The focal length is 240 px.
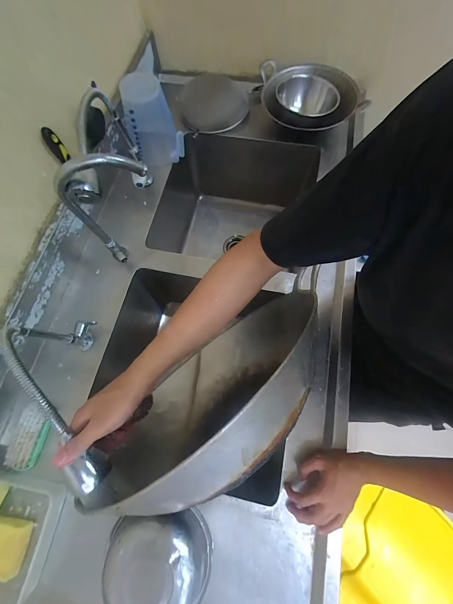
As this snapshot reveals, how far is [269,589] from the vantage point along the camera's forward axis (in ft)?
1.422

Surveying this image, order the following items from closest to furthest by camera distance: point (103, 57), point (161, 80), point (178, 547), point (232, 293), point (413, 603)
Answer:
point (232, 293)
point (178, 547)
point (413, 603)
point (161, 80)
point (103, 57)

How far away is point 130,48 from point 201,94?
0.378m

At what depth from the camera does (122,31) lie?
2.807 feet

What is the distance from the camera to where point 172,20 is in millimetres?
693

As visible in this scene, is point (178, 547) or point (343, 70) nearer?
point (178, 547)

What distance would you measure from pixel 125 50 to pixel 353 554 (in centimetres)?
184.8

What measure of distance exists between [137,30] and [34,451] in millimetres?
1307

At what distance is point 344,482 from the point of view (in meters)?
0.430

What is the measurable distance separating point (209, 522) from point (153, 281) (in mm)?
591

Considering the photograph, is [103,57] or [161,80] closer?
[161,80]

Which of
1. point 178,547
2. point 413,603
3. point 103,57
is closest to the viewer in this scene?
point 178,547

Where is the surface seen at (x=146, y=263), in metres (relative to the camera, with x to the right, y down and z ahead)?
(-0.217, -0.103, 0.640)

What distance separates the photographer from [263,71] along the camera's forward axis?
763 millimetres

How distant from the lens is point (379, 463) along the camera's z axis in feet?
1.378

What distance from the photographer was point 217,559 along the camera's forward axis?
45.3 centimetres

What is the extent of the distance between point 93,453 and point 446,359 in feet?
1.479

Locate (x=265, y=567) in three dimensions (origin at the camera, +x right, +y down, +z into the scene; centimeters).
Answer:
(7.3, 50.0, 44.7)

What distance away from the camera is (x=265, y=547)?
45.6 centimetres

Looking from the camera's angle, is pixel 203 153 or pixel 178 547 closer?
pixel 178 547

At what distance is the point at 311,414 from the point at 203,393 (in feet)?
1.011

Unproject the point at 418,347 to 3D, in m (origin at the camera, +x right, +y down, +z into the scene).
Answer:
(0.245, 0.059, 0.302)

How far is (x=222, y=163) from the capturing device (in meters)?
0.918
